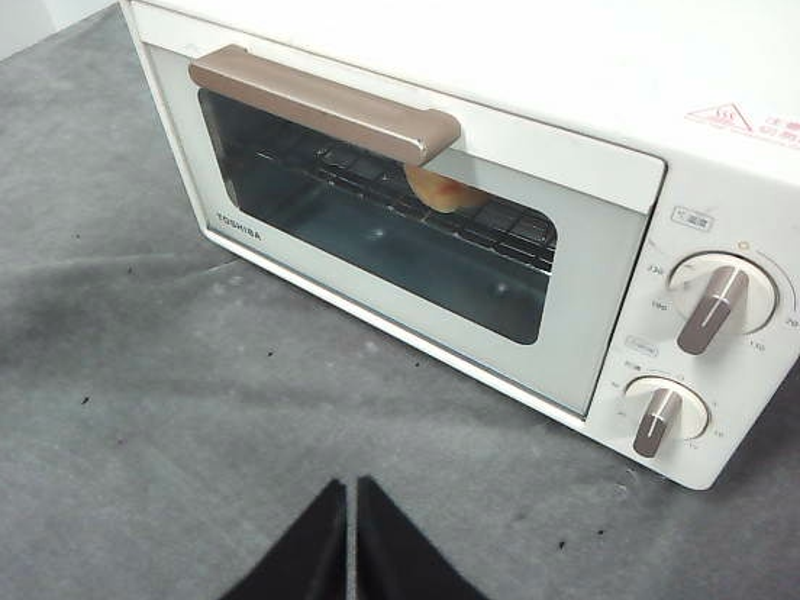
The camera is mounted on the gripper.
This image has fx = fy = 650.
distance from camera to the handle at (405, 134): 25.5 cm.
estimated depth of the red warning sticker at (773, 128): 21.3 cm.
real distance the oven at (507, 242) to the bread at (438, 192): 6.9 cm.
distance from camera to the bread at (438, 192): 36.1 cm.
